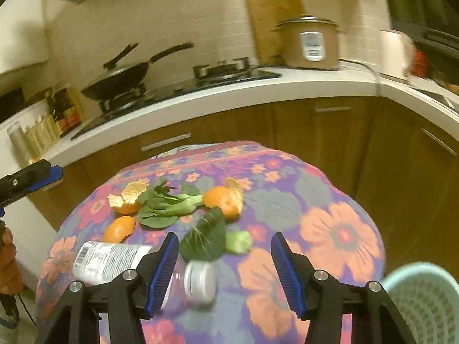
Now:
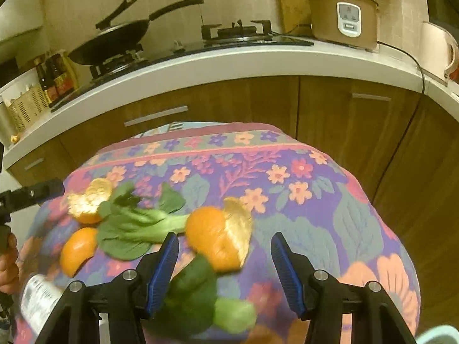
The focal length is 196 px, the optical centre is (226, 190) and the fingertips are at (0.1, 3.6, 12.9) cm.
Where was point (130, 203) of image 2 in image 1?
[163, 190]
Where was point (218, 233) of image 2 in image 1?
[223, 197]
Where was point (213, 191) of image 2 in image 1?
[217, 183]
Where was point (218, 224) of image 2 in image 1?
[223, 192]
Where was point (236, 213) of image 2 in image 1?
[233, 187]
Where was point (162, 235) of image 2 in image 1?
[187, 208]
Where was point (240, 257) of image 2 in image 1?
[238, 209]
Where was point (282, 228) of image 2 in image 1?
[262, 196]
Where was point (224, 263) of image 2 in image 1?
[229, 213]
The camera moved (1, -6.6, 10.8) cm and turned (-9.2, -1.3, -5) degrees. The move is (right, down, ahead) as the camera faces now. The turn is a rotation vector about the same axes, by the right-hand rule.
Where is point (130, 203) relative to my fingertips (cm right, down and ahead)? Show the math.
In image 1: (163, 190)
Lens distortion: small
Corrected for the turn = (163, 190) rotated by (9.2, 1.3, 5) degrees = (169, 153)
Disparity in y = 153 - 203 = -50 px
Pixels from centre = 153 - 190 = -37 px
Depth = (focal length × move down - pixels from centre × move ahead) / disparity = (196 × (-6.6) - (-37) × 10.8) / (-50) = (-1293.6 - (-399.6)) / (-50) = -894 / (-50) = 17.9 cm
Right of the camera ≈ -9.7 cm
Down from the camera ≈ 1.3 cm
From the fingertips = (right, down, depth) - fingertips = (-9.7, 1.3, 17.9) - (0.1, 3.6, 12.9) = (-9.8, -2.3, 5.0) cm
If I closed now, would that point be between the fingertips? no
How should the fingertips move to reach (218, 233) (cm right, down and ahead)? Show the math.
In image 1: (223, 197)
Lens distortion: small
Corrected for the turn = (223, 197) rotated by (9.2, 1.3, 5) degrees = (228, 165)
Disparity in y = 165 - 233 = -68 px
Pixels from centre = 165 - 190 = -25 px
Depth = (focal length × move down - pixels from centre × move ahead) / disparity = (196 × (-6.6) - (-25) × 10.8) / (-68) = (-1293.6 - (-270)) / (-68) = -1023.6 / (-68) = 15.1 cm
Right of the camera = (x - centre x) × depth / focal length = (218 - 226) × 15.1 / 196 = -0.6 cm
Down from the camera = (y - centre y) × depth / focal length = (233 - 190) × 15.1 / 196 = 3.3 cm
From the fingertips = (right, down, depth) - fingertips = (-0.6, 3.3, 15.1) - (0.1, 3.6, 12.9) = (-0.7, -0.3, 2.2) cm
If I closed now, would that point be between the fingertips? no
